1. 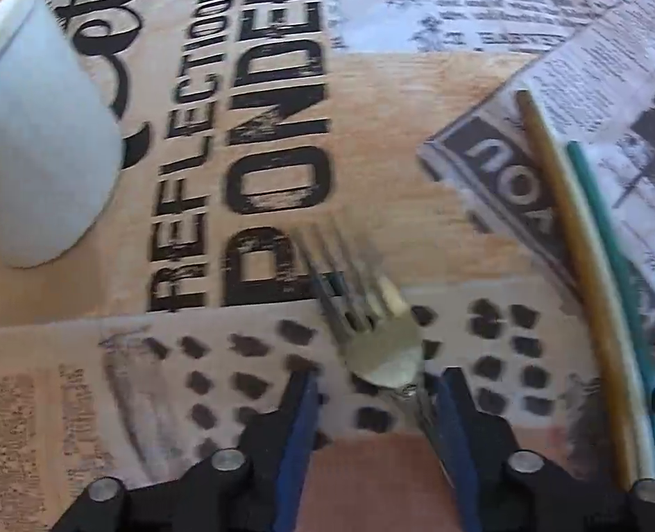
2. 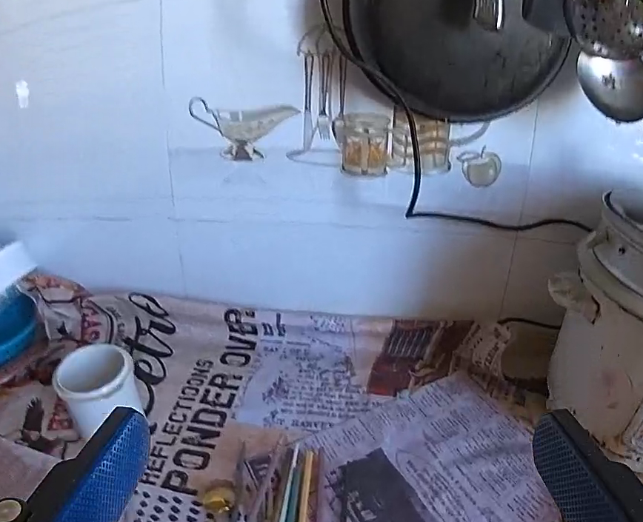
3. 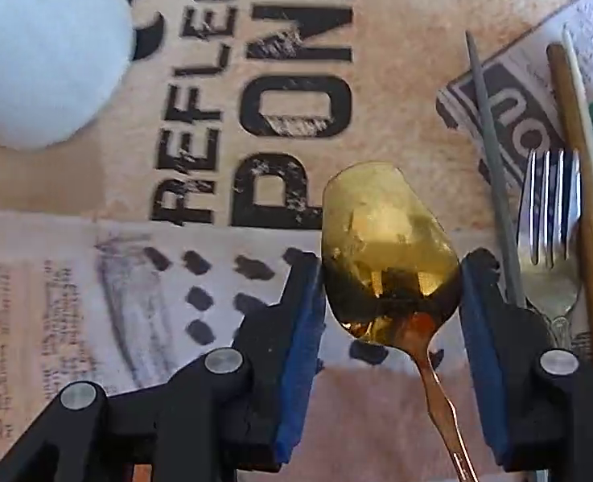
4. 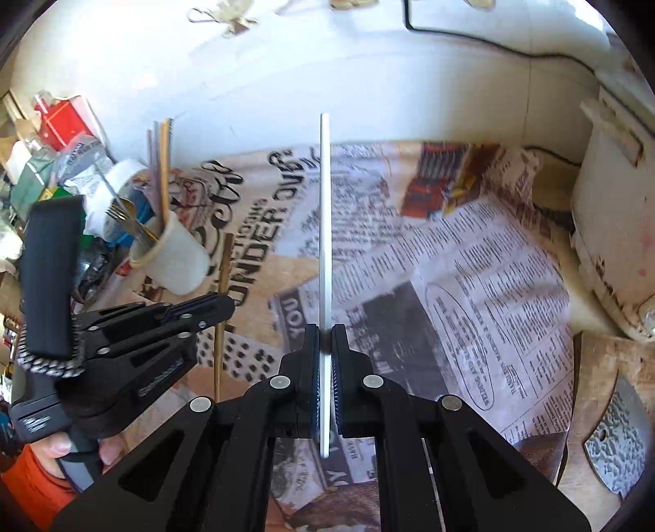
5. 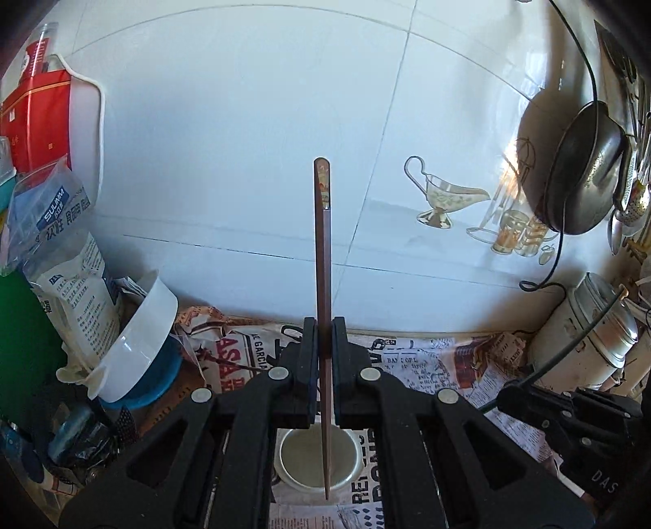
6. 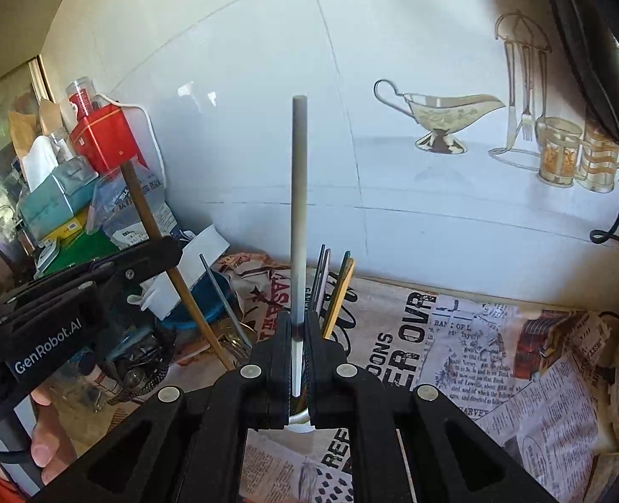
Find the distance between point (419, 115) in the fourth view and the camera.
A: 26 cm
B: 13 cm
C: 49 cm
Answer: A: 26 cm
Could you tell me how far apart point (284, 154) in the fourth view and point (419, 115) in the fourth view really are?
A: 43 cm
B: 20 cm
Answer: B: 20 cm
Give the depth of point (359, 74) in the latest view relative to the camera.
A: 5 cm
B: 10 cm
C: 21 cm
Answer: C: 21 cm
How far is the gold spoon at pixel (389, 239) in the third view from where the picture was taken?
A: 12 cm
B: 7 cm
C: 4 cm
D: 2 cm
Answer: A: 12 cm
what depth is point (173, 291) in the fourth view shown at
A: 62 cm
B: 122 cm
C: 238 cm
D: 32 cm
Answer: D: 32 cm
